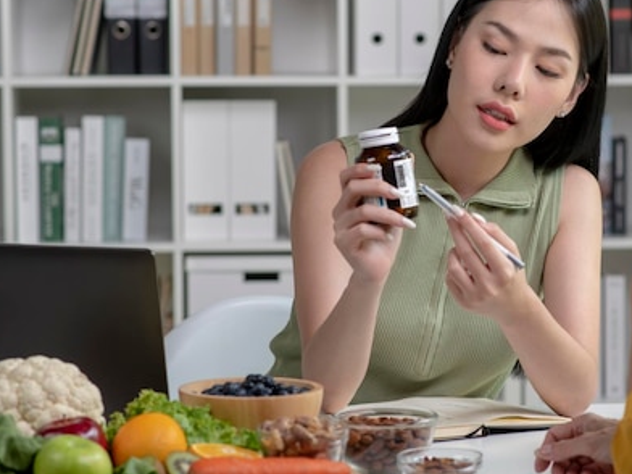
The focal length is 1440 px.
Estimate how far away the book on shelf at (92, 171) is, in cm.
371.1
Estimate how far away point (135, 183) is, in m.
3.756
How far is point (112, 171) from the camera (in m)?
3.742
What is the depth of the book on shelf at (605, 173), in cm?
392.2
